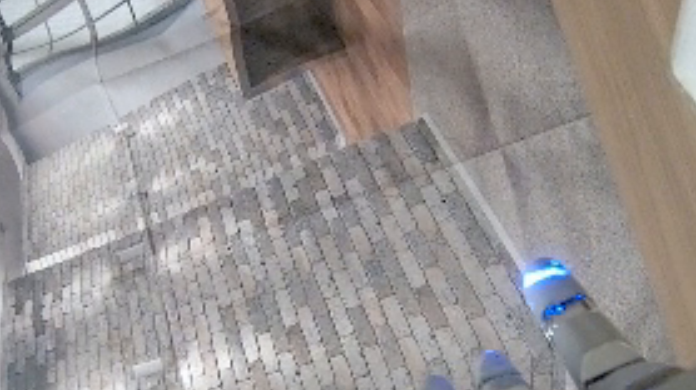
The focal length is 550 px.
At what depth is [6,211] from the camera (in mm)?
719

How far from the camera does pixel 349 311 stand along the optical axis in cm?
59.4

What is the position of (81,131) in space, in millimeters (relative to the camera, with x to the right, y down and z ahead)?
(-345, -73, 706)

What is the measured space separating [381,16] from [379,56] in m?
0.040

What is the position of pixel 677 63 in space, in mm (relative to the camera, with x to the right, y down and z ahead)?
(160, -55, 310)

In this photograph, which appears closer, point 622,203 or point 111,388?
point 622,203

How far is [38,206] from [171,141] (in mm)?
213

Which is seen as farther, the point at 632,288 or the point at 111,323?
the point at 111,323

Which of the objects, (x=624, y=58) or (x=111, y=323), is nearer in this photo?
(x=624, y=58)

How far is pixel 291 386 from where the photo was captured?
23.35 inches

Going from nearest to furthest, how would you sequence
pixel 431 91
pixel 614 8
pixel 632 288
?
1. pixel 614 8
2. pixel 632 288
3. pixel 431 91

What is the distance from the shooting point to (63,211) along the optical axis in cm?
69.7

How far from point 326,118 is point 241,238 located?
155 mm

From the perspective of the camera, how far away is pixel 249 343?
61.1cm

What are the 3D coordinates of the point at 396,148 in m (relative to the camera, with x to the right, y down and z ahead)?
(0.047, -0.039, 0.604)

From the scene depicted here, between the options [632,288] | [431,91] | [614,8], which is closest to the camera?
[614,8]

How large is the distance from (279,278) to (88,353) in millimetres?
273

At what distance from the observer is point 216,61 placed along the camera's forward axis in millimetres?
665

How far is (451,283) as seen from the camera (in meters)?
0.575

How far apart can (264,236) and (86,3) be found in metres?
0.379

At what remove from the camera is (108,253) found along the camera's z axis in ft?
2.200

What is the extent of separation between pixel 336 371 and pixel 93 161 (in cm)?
39.8

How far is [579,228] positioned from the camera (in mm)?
549
